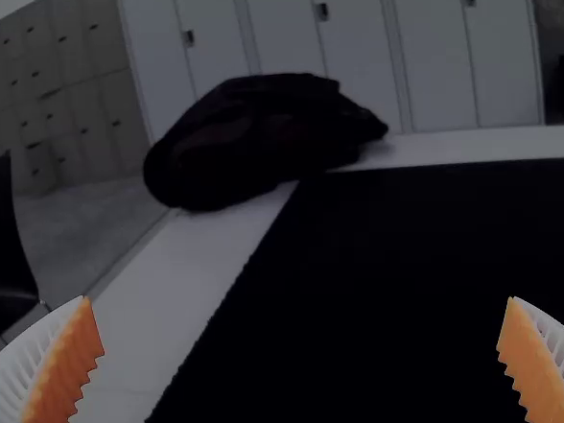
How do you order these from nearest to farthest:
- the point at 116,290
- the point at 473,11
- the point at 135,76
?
the point at 116,290, the point at 473,11, the point at 135,76

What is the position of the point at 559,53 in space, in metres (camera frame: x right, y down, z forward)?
(1.995, -1.172, 3.183)

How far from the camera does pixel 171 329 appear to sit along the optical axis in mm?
565

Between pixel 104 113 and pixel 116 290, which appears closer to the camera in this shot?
pixel 116 290

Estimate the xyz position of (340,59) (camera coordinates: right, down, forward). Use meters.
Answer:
(0.364, -0.973, 3.251)

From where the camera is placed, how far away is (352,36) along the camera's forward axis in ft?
10.40

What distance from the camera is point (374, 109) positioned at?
10.958 ft

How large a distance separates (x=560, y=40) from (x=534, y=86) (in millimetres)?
575

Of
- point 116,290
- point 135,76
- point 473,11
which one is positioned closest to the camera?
point 116,290

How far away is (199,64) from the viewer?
11.313 feet

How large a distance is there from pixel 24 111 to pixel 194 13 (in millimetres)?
1730

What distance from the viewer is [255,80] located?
103.9cm

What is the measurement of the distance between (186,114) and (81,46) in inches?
120.28

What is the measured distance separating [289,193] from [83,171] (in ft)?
11.40

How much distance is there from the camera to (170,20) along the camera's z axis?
334.9 centimetres

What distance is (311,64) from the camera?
3305mm

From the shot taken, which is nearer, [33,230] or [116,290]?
[116,290]

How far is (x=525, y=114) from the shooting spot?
122.46 inches

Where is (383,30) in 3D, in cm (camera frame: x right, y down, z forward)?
(62.6, -114.7, 310.3)

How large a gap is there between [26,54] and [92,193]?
4.372 ft

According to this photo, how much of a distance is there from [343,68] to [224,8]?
35.04 inches

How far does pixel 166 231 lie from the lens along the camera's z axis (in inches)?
33.24

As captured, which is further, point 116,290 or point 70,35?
point 70,35
